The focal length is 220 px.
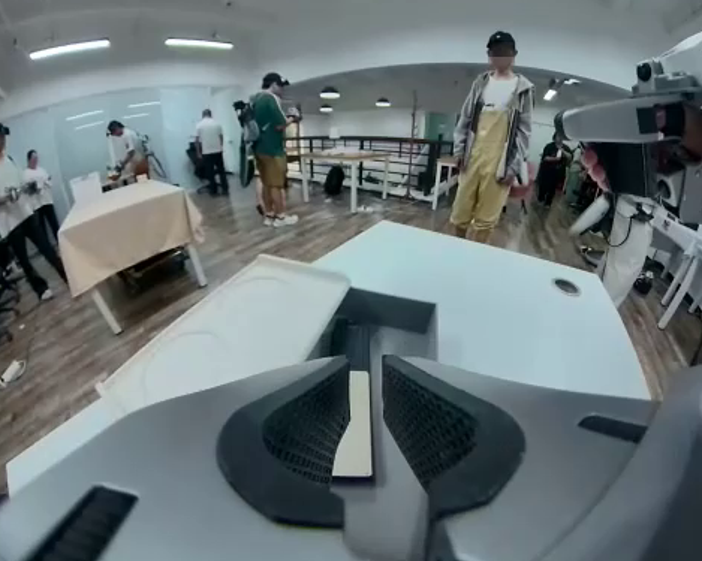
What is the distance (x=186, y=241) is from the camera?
1.338 m

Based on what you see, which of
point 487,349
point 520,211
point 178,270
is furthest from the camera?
point 520,211

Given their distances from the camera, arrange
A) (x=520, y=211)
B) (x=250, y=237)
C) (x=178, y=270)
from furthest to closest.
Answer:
(x=520, y=211) → (x=250, y=237) → (x=178, y=270)

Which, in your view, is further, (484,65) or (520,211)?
(520,211)

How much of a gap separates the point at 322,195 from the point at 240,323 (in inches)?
148.03

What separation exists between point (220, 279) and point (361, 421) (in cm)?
188.3

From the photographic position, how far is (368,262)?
45.3cm

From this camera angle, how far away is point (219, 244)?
222.3 cm

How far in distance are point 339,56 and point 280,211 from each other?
9.724 feet

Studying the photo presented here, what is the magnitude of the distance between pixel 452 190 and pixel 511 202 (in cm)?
112.2

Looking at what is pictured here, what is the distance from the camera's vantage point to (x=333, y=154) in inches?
102.16

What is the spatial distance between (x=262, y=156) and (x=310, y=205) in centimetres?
117.5

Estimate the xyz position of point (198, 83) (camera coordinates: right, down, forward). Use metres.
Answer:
(-3.347, -3.982, 3.192)

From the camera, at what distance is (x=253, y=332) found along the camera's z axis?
8.11 inches

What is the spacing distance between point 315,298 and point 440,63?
365.9 cm

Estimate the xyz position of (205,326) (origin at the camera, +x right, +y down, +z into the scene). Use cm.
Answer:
(-14.2, 4.9, 20.5)

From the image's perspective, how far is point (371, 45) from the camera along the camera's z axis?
234.6 cm

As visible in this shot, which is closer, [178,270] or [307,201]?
[178,270]

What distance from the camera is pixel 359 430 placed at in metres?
0.181

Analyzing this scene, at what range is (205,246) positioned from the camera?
2.190 meters

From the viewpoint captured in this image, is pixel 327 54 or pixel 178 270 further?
pixel 327 54

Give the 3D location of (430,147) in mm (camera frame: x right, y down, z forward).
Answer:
(1154, -1933, 2817)

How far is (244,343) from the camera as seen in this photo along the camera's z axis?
196 mm
